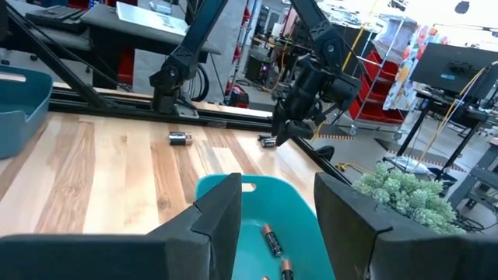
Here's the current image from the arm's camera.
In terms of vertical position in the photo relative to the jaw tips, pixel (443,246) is further down.
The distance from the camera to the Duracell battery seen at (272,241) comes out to 0.353 m.
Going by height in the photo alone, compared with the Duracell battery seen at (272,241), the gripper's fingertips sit higher.
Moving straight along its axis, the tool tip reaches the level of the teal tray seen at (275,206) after 0.224 m.
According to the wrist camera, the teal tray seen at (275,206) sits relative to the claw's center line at 0.169 m down.
